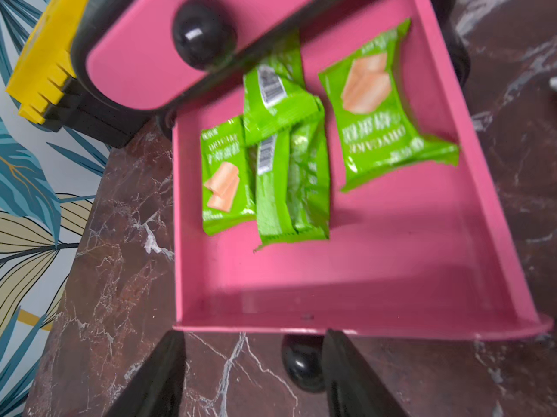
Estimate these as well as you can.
Q: in this photo, which way does the black knob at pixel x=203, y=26 have to slide to end up at the green cookie packet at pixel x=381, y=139: right or left?
A: right
Q: Picture-wise, does getting the black knob to the green cookie packet require moving it down or up?
A: down
